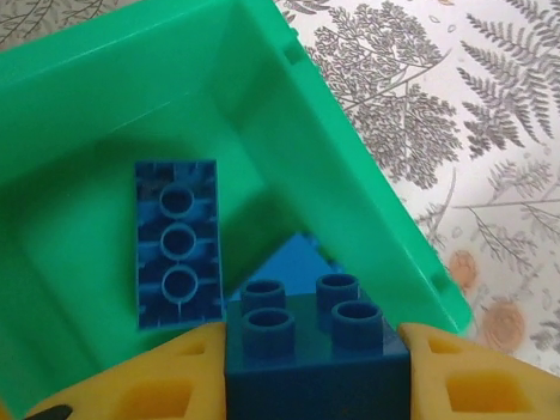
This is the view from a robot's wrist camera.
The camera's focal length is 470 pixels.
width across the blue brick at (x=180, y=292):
3 centimeters
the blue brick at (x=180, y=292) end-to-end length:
6 centimeters
